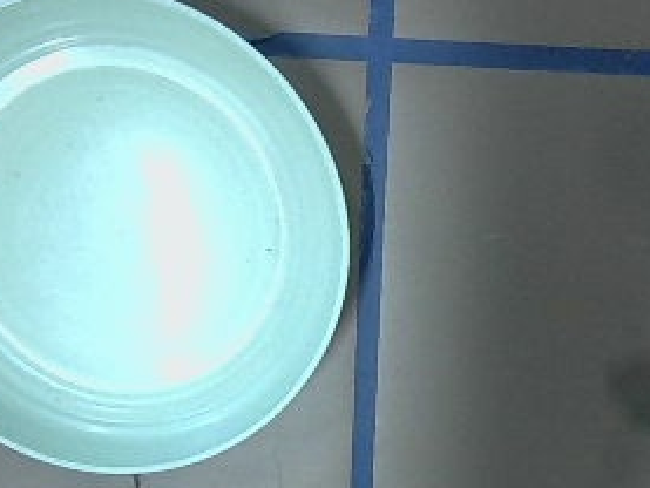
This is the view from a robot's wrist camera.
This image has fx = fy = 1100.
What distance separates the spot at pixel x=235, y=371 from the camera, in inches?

18.4 inches

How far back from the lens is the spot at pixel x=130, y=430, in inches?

18.6 inches

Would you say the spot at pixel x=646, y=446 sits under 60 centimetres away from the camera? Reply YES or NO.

YES

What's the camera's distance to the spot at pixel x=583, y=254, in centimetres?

45.0 centimetres

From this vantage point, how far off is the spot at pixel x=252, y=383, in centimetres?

46.3 centimetres

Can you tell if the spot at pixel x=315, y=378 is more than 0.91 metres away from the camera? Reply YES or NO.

NO

